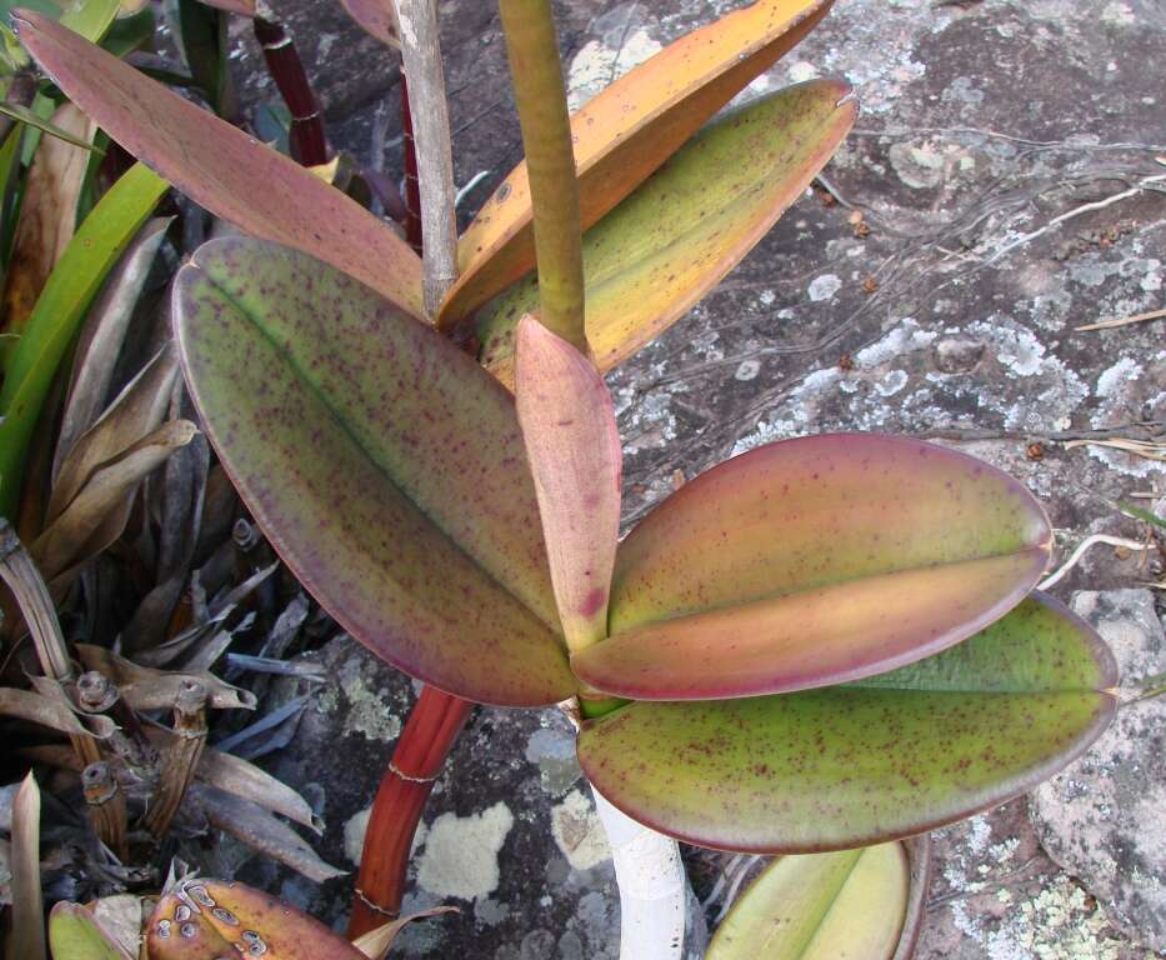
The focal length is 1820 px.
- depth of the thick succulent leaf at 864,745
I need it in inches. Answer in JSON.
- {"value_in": 15}
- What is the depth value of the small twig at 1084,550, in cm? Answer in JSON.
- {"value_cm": 56}
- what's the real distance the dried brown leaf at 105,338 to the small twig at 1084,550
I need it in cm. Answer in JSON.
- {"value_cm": 30}
